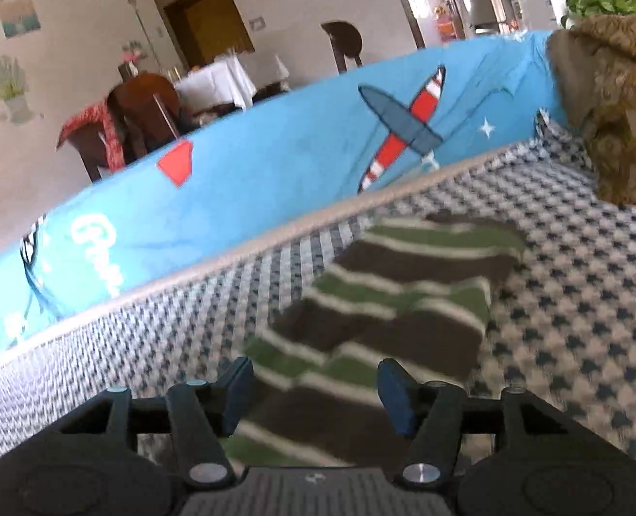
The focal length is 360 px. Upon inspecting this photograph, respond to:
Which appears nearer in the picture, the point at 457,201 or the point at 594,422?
the point at 594,422

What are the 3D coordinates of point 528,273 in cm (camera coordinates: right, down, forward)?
(16.9, 1.0, 25.6)

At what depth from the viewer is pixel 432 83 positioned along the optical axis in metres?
0.431

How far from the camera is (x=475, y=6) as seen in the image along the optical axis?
165.0 cm

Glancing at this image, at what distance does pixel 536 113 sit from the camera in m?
0.425

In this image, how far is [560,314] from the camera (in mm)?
212

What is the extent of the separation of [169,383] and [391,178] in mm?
357

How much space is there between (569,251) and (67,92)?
247.9 cm

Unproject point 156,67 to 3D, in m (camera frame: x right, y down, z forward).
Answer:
(-1.346, -1.630, 2.539)

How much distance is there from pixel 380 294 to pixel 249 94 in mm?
1787

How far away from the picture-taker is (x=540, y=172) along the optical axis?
0.376 meters

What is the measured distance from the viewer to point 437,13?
349.1 centimetres

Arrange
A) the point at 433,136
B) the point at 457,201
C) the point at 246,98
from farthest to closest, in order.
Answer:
the point at 246,98 > the point at 433,136 > the point at 457,201

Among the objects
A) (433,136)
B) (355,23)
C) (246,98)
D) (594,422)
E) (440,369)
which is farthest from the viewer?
(355,23)

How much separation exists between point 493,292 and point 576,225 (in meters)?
0.127

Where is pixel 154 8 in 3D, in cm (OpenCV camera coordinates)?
(-149.9, -236.7, 254.7)

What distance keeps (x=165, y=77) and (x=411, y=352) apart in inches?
60.40

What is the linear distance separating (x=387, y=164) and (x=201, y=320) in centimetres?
29.9

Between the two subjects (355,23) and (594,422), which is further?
(355,23)

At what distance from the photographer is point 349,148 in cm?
45.4

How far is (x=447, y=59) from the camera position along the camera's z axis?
42.3 centimetres

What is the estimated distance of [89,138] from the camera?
147.9 centimetres

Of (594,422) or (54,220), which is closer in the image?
(594,422)
